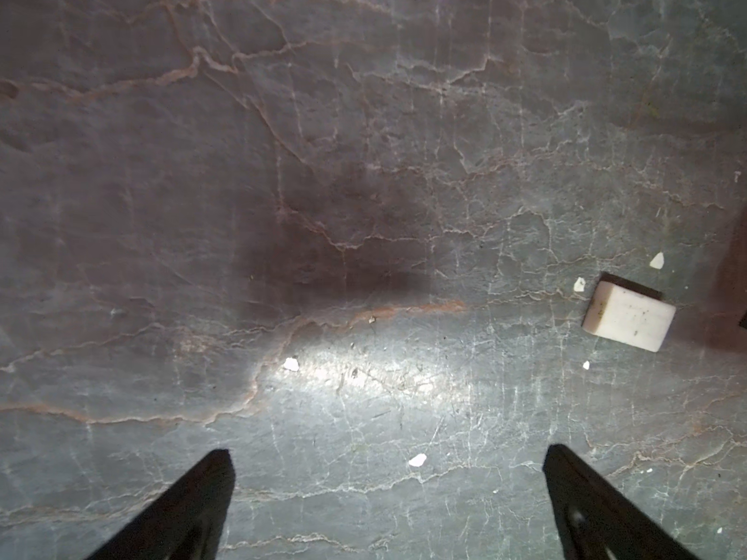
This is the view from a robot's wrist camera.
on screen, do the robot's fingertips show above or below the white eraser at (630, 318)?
Below

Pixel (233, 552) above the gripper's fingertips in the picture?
No

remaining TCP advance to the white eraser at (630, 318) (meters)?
0.072 m

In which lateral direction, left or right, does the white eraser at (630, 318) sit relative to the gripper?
Right

